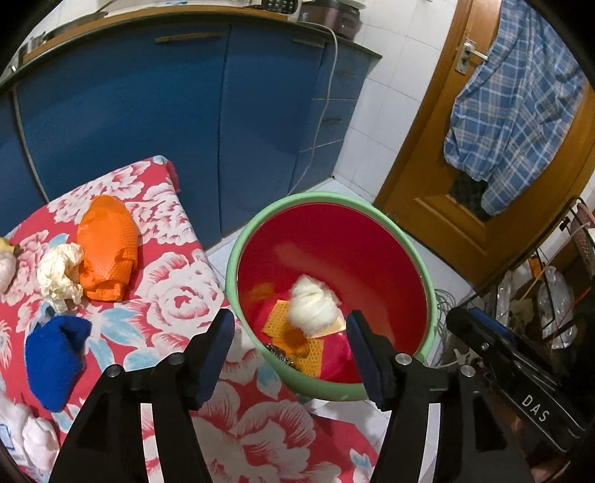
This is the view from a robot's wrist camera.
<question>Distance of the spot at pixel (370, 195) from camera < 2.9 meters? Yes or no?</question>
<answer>yes</answer>
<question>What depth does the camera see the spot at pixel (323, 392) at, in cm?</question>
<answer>about 15.7 centimeters</answer>
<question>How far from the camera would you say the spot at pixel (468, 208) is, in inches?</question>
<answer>about 32.8 inches</answer>
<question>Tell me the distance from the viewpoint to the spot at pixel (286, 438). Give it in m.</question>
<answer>about 0.120 meters</answer>
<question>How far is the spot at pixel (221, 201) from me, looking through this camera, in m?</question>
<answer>about 0.724 meters</answer>
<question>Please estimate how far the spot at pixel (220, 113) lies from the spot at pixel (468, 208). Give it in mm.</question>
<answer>about 1076 millimeters</answer>
